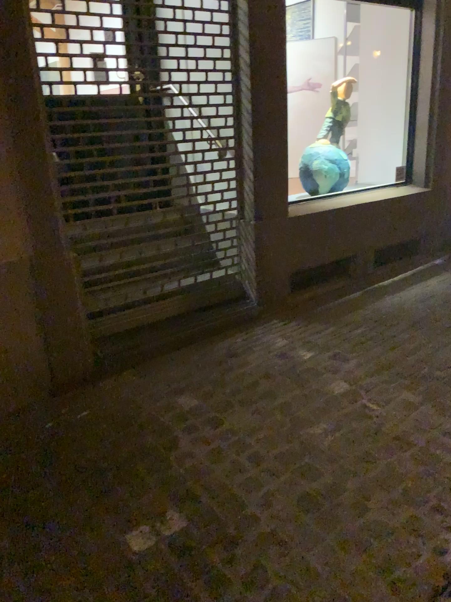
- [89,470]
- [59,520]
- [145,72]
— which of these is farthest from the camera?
[145,72]

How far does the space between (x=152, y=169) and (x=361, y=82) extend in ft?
8.02

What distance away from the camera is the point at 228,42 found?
9.80ft

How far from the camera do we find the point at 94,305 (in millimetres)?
2799

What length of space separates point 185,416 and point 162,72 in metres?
1.83

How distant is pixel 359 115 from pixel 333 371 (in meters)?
2.71

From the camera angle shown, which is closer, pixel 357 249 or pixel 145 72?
pixel 145 72

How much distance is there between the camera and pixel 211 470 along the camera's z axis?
197 centimetres

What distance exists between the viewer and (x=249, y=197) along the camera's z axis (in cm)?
313

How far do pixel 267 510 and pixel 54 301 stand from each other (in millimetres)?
1418

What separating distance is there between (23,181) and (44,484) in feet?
4.29

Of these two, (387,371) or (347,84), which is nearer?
(387,371)

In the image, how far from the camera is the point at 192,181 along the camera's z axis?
299 centimetres

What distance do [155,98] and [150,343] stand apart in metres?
1.36

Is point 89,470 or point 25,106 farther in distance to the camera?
point 25,106

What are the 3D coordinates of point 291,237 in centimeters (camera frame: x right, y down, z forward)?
(44, -38, 331)

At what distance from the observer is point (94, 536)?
1.71 meters

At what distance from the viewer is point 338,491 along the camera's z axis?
6.00 ft

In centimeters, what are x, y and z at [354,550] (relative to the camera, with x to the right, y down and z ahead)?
(41, 81, 159)

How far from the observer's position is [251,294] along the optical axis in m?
3.26

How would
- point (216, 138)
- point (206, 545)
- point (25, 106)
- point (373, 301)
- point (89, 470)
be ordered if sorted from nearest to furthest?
point (206, 545), point (89, 470), point (25, 106), point (216, 138), point (373, 301)

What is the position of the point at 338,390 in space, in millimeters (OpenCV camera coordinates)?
(557, 469, 2438)

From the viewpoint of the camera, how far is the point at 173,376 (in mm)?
2660
